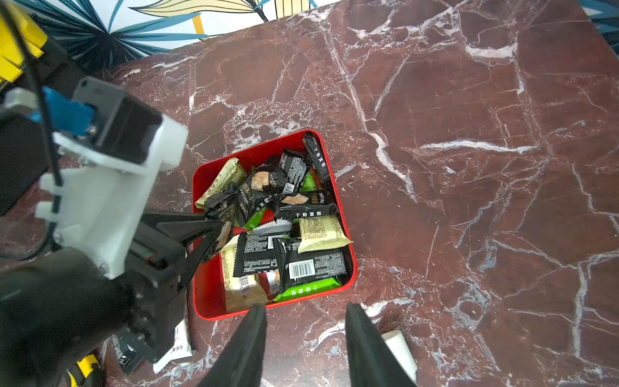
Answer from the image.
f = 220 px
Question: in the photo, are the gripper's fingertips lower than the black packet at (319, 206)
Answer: yes

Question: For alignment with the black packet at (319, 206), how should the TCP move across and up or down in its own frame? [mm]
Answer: right by 15 / down by 36

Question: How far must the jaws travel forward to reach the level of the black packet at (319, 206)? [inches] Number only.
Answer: 5.8

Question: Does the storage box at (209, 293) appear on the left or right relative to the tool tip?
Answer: left

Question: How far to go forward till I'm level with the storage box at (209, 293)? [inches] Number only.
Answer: 5.0

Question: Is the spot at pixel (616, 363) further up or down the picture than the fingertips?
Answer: down

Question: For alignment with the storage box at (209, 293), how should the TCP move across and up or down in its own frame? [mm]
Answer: left by 120 / down by 143

